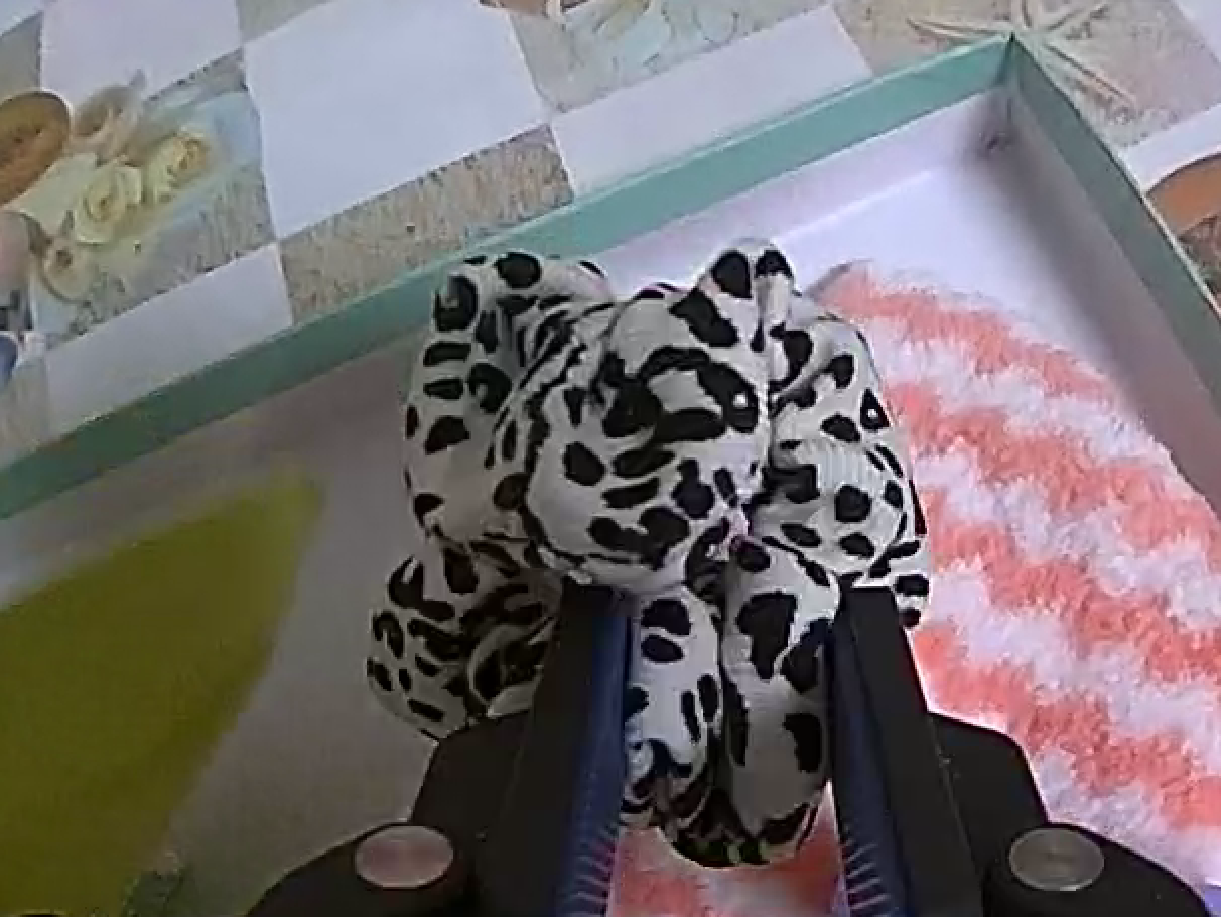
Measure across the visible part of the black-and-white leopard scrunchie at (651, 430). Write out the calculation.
Physical span ≈ 5.6 cm
Opposite edges: (409, 501), (930, 587)
Apparent span = √((930 − 409)² + (587 − 501)²) = 528 px
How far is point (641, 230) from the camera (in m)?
0.223
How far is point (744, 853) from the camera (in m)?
0.113
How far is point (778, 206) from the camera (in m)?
0.229
